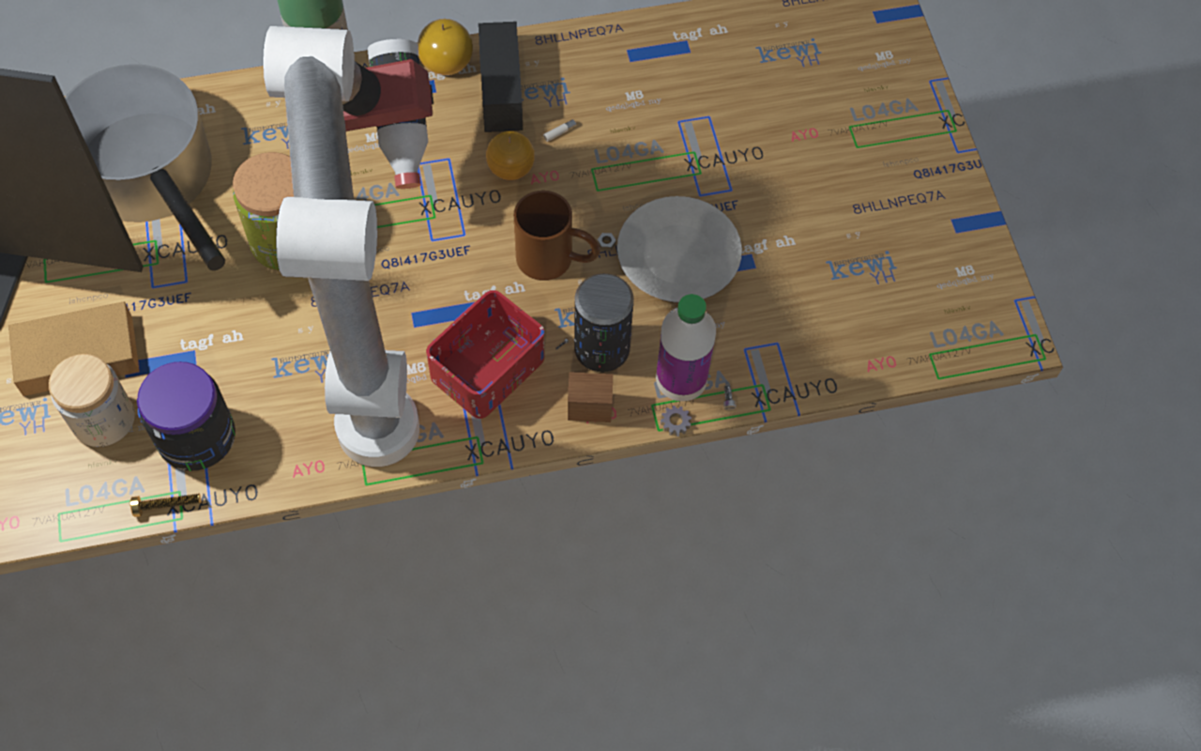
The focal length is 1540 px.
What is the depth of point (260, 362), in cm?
179.5
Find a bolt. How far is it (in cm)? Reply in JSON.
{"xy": [729, 399], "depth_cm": 177.3}
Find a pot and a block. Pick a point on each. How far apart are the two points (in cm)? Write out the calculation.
Pot: at (143, 138), depth ≈ 193.3 cm
Block: at (500, 76), depth ≈ 192.3 cm
Offset across the image ≈ 45.7 cm
Depth offset = 193.3 - 192.3 = 1.0 cm
Total distance = √(offset across the image² + depth offset²) = √(45.7² + 1.0²) = 45.7 cm
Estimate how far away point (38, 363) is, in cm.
174.8
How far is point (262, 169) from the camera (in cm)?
176.2
